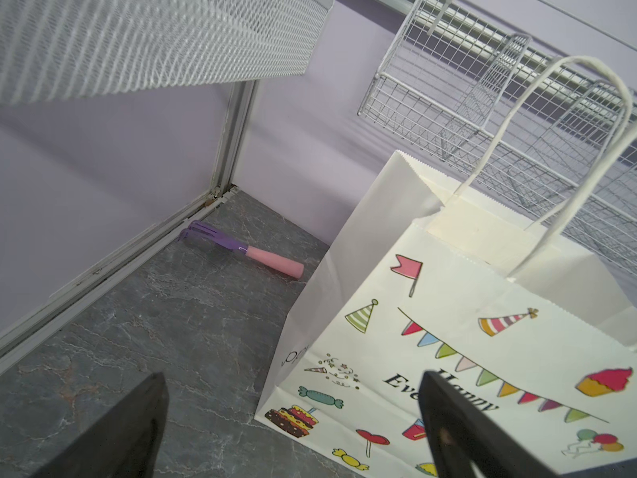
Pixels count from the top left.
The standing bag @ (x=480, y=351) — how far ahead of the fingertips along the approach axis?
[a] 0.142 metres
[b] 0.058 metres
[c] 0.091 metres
b
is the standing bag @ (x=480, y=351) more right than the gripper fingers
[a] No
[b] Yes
b
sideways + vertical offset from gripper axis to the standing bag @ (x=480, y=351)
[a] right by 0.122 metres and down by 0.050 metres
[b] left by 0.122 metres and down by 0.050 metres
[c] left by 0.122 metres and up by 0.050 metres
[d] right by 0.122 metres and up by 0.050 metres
a
